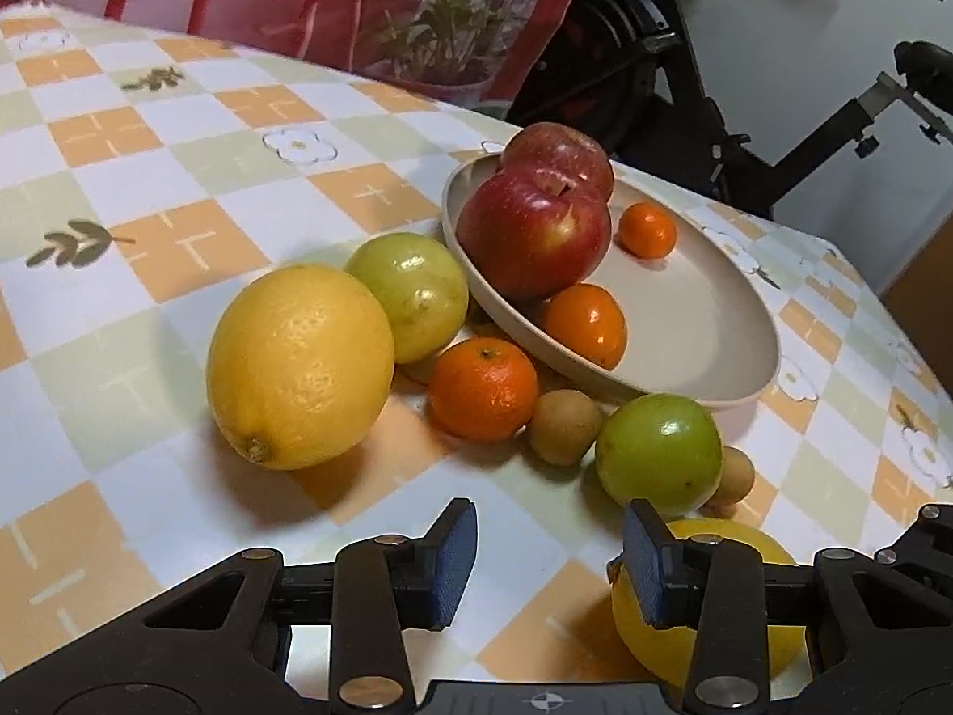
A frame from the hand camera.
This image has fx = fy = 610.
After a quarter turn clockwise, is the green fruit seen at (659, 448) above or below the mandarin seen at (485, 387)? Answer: below
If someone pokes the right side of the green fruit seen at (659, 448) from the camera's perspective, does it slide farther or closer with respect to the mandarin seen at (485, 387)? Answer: closer
